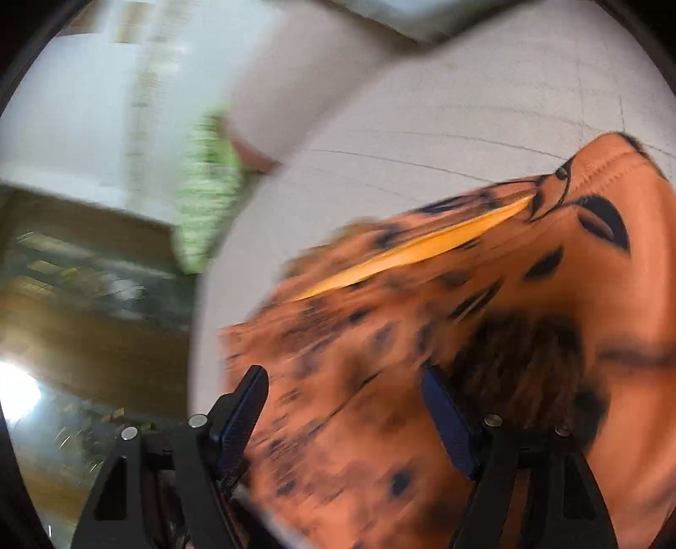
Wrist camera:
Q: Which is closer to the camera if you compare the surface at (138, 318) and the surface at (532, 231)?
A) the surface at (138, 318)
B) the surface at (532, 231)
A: B
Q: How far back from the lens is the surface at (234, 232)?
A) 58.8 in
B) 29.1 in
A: B
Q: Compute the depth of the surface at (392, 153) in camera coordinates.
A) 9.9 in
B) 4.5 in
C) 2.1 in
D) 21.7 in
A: A
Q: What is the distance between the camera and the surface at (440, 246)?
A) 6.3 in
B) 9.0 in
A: A
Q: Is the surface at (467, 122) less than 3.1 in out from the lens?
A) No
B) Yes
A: A
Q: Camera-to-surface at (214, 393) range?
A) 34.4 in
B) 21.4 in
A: B
